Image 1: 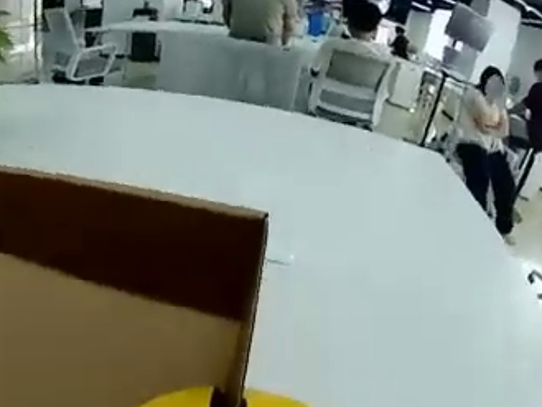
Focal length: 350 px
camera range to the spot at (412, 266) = 45.3 cm
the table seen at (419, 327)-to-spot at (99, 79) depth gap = 199.0 cm
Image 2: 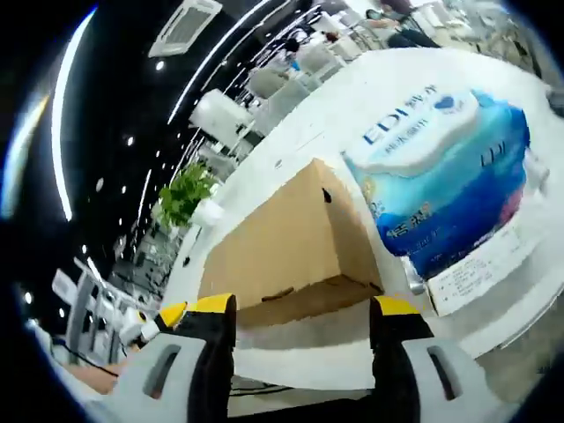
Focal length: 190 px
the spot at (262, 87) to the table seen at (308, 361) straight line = 280.2 cm
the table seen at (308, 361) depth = 17.4 cm
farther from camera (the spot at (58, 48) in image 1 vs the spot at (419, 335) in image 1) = The spot at (58, 48) in image 1
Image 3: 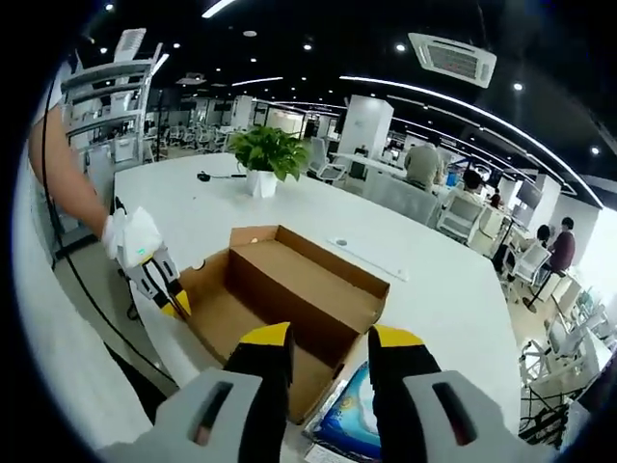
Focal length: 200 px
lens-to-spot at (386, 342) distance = 8.4 cm
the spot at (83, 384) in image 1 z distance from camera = 11.4 cm
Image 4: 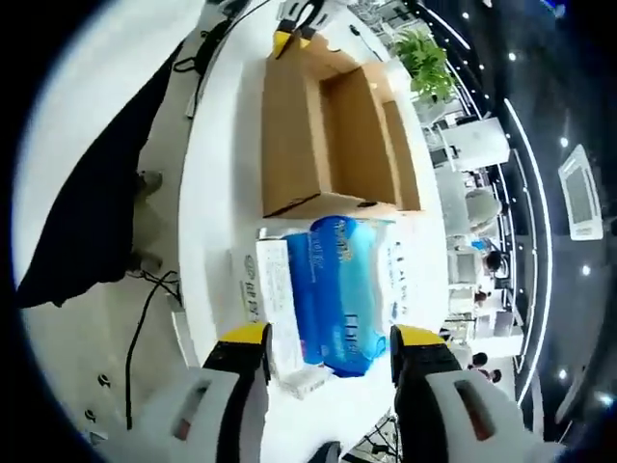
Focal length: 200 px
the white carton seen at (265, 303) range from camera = 14.2 cm
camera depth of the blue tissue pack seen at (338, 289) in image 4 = 15.7 cm
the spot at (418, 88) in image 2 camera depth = 26.4 cm
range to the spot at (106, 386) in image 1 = 11.6 cm
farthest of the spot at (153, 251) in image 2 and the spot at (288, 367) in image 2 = The spot at (153, 251) in image 2
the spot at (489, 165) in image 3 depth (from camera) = 228.7 cm
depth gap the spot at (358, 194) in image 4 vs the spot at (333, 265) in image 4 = 14.8 cm
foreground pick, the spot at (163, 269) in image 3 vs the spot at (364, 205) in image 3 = The spot at (163, 269) in image 3
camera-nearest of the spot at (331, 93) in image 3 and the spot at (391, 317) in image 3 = The spot at (391, 317) in image 3
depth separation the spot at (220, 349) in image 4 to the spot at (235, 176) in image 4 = 12.4 cm
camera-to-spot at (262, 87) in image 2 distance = 211.5 cm
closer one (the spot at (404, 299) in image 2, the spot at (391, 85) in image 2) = The spot at (404, 299) in image 2
